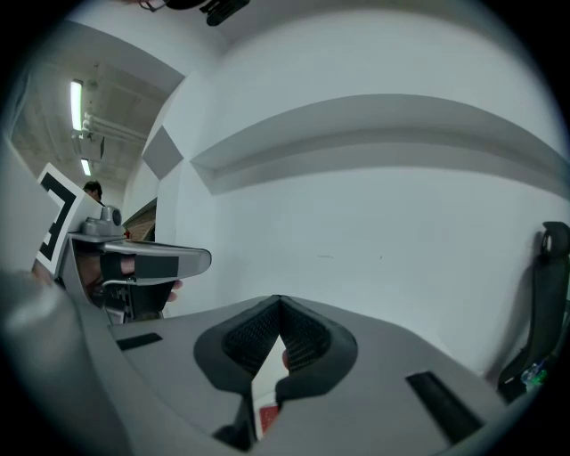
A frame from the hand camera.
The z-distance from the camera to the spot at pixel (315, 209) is 43.2 centimetres.
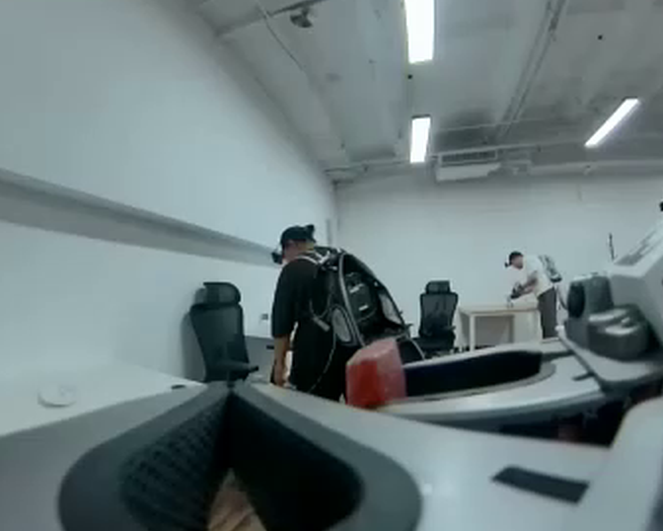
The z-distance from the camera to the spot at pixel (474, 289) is 493.4 centimetres.
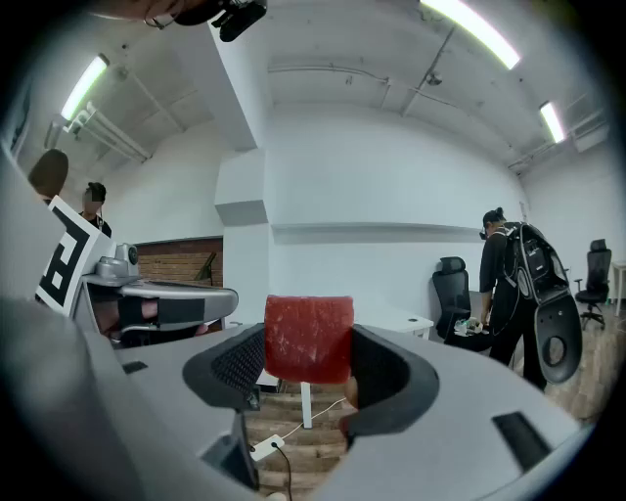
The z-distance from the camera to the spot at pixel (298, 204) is 116.9 centimetres.
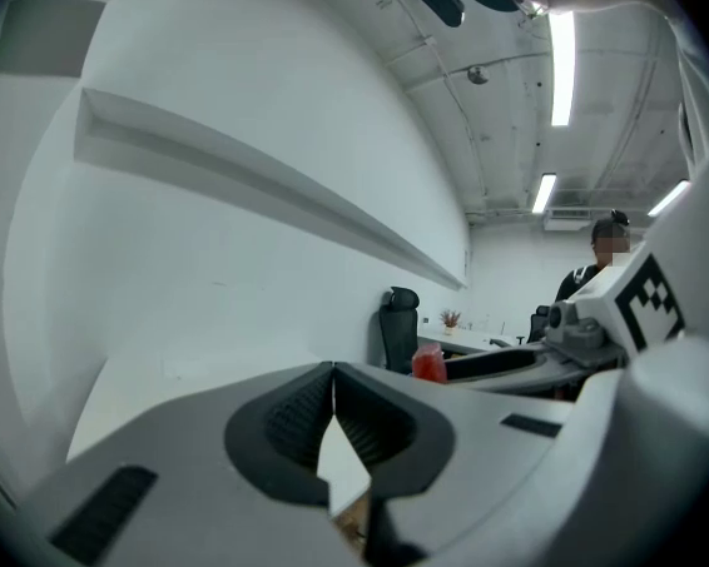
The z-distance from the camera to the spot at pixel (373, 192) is 92.0 centimetres.
